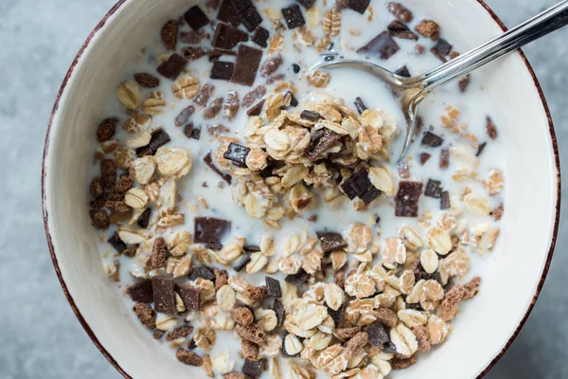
How far off is the dark chocolate chunk @ [381, 46] from whoever took this picture? I need it in centimetres. A rough figure will do. Answer: I'd estimate 32 centimeters.
